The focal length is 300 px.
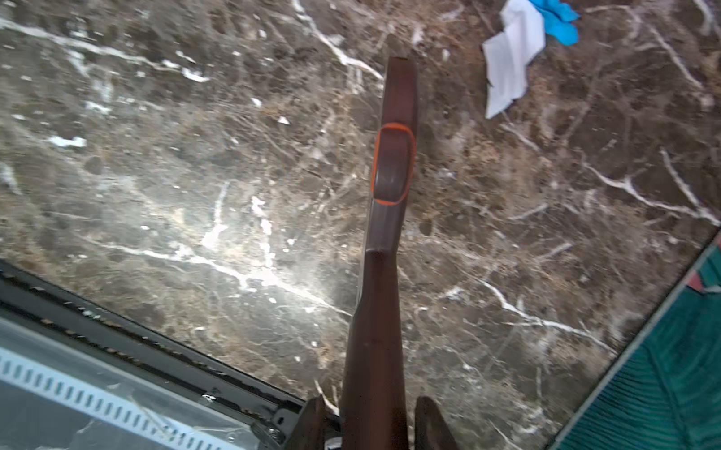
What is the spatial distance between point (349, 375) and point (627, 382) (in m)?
0.499

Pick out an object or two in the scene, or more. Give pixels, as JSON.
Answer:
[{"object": "brush", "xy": [393, 163]}]

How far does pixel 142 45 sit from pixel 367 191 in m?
0.235

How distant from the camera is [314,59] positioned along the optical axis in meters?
0.288

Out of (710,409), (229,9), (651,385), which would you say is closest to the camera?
(229,9)

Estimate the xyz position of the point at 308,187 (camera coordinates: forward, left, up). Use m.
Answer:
(0.309, 0.053, 0.034)

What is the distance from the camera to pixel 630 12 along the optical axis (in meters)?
0.290

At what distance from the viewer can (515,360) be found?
1.158ft

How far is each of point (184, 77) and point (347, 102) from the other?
5.89 inches

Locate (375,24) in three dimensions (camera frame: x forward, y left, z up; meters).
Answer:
(0.285, -0.014, 0.170)

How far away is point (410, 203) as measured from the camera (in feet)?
1.034

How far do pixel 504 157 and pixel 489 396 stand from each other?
0.880 ft

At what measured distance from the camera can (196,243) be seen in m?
0.315

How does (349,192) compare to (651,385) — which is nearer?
(349,192)

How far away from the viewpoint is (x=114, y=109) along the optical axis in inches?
11.42

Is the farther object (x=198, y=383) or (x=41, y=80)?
(x=198, y=383)

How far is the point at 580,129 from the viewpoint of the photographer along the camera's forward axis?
30.7 cm

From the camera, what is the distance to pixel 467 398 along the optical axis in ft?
1.183
